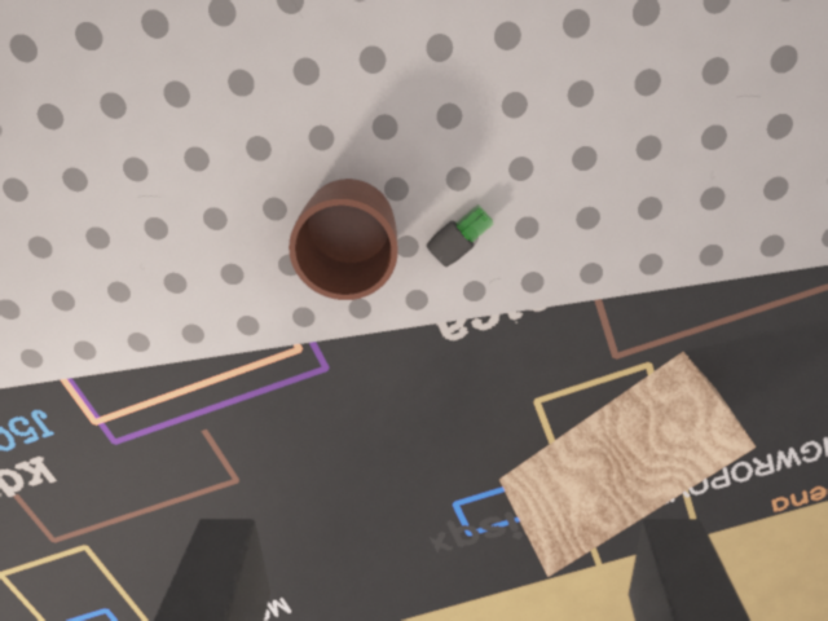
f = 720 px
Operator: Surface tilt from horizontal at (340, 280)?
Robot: 87 deg
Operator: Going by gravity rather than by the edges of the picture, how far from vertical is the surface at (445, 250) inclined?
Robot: 87 deg
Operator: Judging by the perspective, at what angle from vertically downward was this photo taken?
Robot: 27 deg
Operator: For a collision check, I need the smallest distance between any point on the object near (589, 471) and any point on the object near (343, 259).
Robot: 16.0 cm
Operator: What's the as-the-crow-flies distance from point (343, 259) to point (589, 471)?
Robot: 18.8 cm
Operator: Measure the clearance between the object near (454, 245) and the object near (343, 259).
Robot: 1.7 cm
